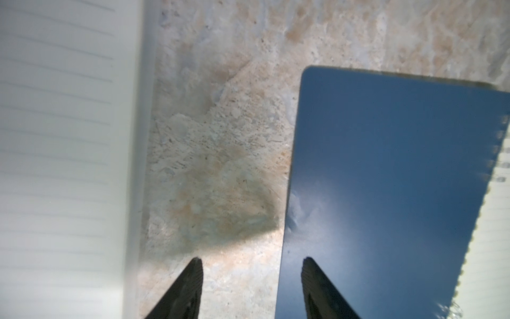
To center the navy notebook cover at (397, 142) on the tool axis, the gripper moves 9 cm to the right and 5 cm up.
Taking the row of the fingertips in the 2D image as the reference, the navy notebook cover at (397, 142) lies above it.
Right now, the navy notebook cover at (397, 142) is 12 cm from the gripper tips.
